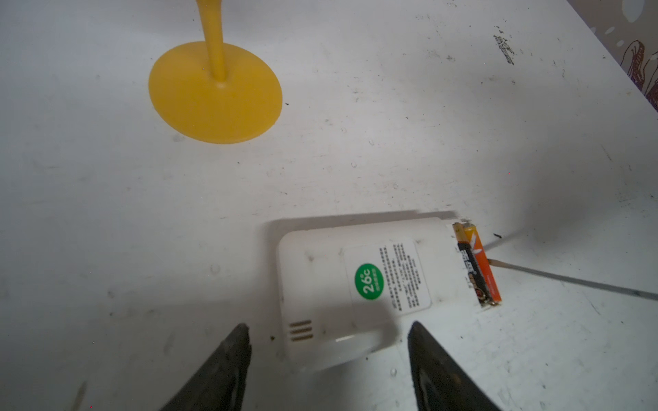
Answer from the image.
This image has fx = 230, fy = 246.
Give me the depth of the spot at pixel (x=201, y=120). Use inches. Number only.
5.1
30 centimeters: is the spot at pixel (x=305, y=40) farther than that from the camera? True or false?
false
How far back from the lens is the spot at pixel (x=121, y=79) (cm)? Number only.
12.8
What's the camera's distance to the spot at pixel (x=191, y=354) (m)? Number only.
0.095
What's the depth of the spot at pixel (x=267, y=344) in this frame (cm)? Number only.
10.4
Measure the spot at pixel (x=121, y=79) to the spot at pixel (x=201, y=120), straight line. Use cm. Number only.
4.8
